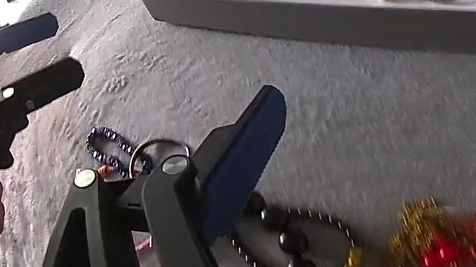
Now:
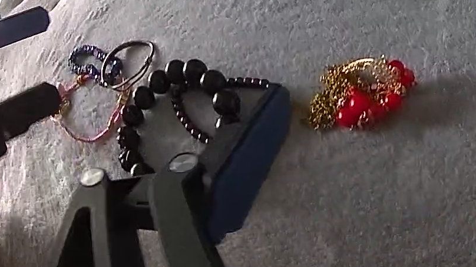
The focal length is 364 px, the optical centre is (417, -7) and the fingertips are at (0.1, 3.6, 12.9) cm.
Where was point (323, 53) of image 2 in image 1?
[397, 186]
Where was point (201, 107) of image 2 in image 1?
[261, 240]
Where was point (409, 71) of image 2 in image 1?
out of view
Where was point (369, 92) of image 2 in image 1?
[455, 238]
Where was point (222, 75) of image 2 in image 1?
[283, 207]
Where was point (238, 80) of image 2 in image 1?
[302, 213]
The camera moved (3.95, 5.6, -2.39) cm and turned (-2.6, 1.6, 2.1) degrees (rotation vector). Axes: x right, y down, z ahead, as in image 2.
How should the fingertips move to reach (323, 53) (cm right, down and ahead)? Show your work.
Same point in image 1: (397, 186)
Lens distortion: too large to triangulate
Estimated depth ~ 18.7 cm
Right of the camera ~ -5.0 cm
Down from the camera ~ 3.2 cm
Offset = (right, down, depth) - fingertips = (-5.0, 3.2, 18.7) - (0.1, 3.6, 12.9) = (-5.1, -0.4, 5.8) cm
Would closing now pinch that exact spot? no
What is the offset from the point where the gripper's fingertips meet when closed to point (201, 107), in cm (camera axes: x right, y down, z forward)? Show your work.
Same point in image 1: (261, 240)
Lens distortion: too large to triangulate
Estimated depth ~ 16.4 cm
Right of the camera ~ -11.7 cm
Down from the camera ~ 6.2 cm
Offset = (right, down, depth) - fingertips = (-11.7, 6.2, 16.4) - (0.1, 3.6, 12.9) = (-11.8, 2.6, 3.5) cm
Would closing now pinch that exact spot? no
